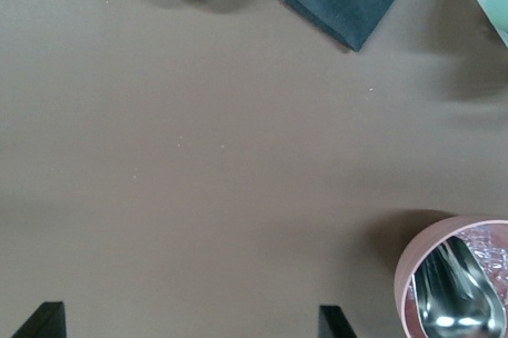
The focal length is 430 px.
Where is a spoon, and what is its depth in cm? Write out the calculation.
Location: (461, 311)
Edge pixels: (427, 337), (496, 294)
Size in the image = √((496 − 427)² + (337 − 294)²) = 81 px
Real size ≈ 9.5 cm
Depth = focal length × real size ÷ size in the image = 430 × 9.5 ÷ 81 = 50.4 cm
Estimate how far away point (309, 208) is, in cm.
56.4
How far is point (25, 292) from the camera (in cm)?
58.1
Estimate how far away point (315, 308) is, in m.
0.597
